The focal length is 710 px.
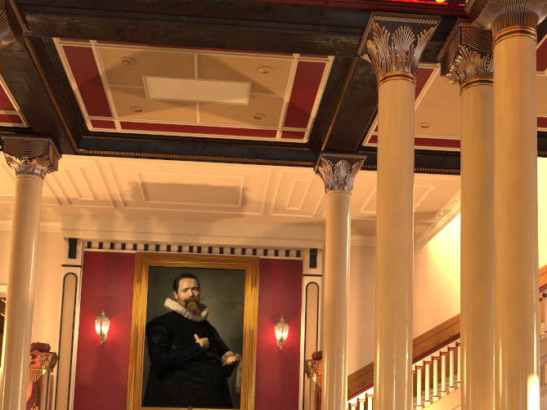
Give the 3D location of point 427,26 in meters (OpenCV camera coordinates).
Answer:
(1.42, -1.64, 7.22)

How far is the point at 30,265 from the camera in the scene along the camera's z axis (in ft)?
31.3

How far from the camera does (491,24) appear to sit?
669cm

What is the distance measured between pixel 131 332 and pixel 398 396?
8929 millimetres

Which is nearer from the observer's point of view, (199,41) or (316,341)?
(199,41)

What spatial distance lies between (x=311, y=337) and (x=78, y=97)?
7.05 meters

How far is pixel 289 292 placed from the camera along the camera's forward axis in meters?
14.7

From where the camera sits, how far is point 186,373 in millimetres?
13939

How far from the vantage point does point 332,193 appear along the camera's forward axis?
1019 cm

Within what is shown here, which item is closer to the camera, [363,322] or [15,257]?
[15,257]

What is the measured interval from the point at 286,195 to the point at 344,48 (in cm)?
557

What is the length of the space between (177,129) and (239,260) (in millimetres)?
4907

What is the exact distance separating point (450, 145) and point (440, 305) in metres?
5.40

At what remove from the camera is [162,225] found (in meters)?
14.5

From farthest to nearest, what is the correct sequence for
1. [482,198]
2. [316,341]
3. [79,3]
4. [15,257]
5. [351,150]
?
[316,341]
[351,150]
[15,257]
[79,3]
[482,198]

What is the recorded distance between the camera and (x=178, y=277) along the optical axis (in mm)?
14572

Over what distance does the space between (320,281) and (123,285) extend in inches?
159

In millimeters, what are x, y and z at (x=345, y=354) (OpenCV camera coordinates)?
(1000, 2012, 9479)

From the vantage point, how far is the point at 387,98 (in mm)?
7139

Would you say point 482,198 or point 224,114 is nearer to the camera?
point 482,198

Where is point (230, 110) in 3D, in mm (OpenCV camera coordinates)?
(-594, -1199, 9823)

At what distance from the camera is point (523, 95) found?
20.5 feet

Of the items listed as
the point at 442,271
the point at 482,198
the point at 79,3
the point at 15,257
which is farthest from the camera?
the point at 442,271
